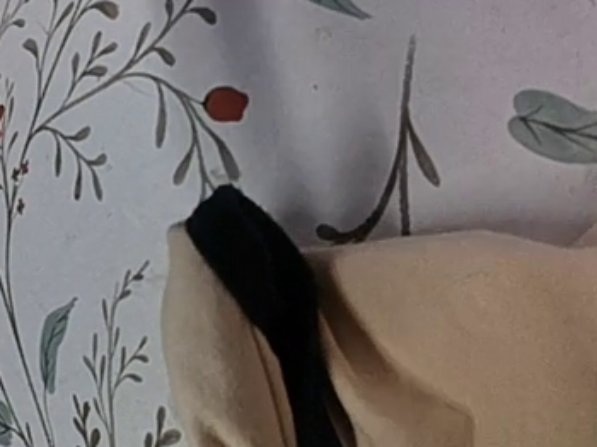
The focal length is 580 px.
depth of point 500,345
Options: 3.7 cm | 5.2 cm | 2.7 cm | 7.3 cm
7.3 cm

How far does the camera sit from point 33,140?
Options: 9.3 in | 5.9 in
5.9 in

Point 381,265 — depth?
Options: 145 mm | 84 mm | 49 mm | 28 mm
84 mm

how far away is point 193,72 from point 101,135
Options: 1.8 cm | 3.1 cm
3.1 cm

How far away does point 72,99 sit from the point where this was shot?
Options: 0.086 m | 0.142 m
0.142 m

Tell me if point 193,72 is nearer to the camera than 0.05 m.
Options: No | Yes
No

